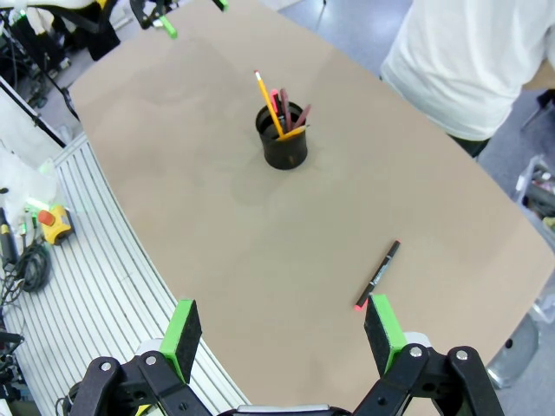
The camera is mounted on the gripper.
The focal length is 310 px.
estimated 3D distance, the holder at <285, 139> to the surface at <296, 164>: 8 cm
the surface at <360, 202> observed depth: 54 cm
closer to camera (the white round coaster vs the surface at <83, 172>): not in frame
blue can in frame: false
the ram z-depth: not visible
